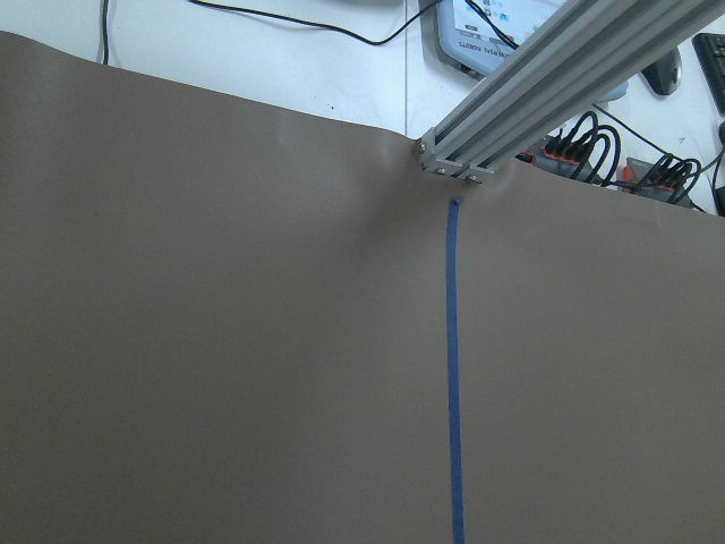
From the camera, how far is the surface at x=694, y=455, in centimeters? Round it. Close to 51 cm.
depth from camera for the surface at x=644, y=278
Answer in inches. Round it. Somewhere near 21 in.
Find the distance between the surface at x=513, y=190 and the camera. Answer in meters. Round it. The depth is 0.50 m.
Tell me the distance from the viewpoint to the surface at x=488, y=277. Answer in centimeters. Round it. About 47 cm from the camera.
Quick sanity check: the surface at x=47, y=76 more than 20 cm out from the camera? yes
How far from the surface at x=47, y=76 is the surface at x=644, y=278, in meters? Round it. About 0.56 m, straight-line.
